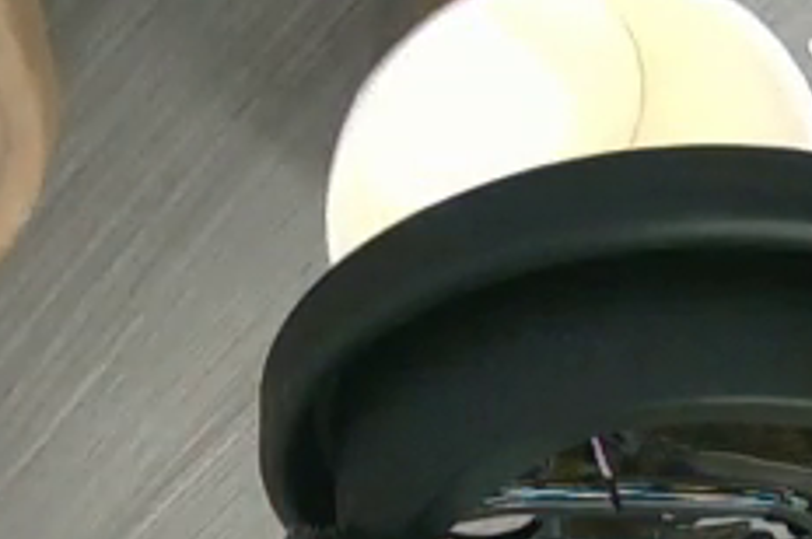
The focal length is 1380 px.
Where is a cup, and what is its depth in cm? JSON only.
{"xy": [537, 68], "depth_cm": 31.7}
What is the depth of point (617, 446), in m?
0.13
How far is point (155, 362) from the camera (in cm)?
34.7
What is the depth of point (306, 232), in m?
0.34
